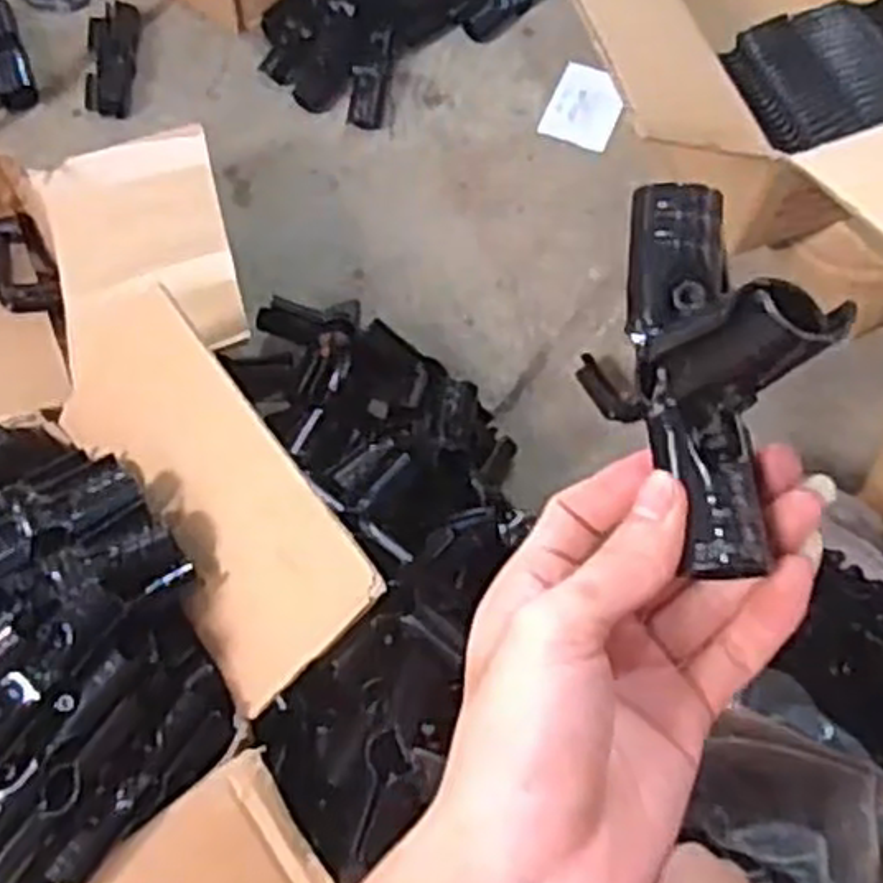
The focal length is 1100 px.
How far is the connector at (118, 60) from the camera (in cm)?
113.1
